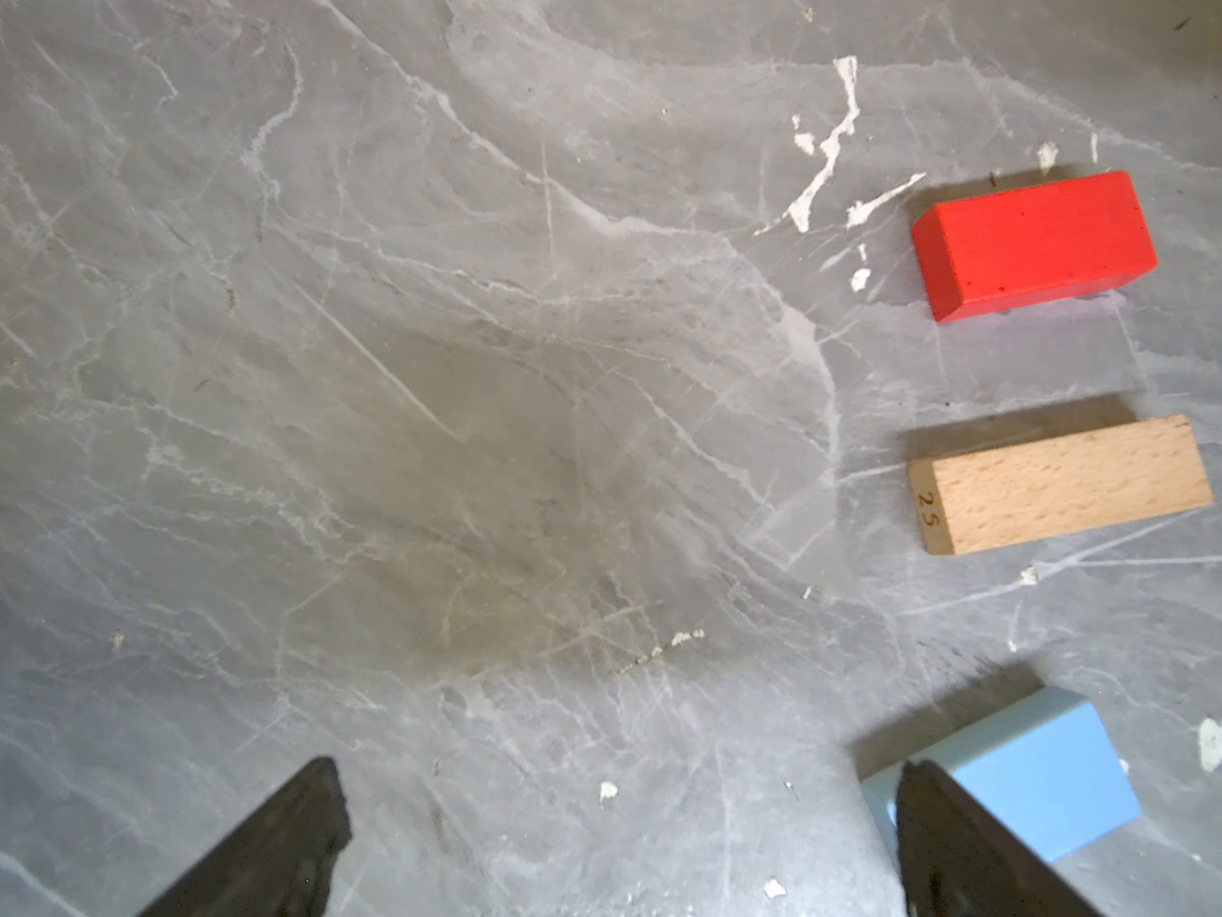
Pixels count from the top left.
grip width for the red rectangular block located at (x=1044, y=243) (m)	0.031
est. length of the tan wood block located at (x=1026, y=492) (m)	0.076
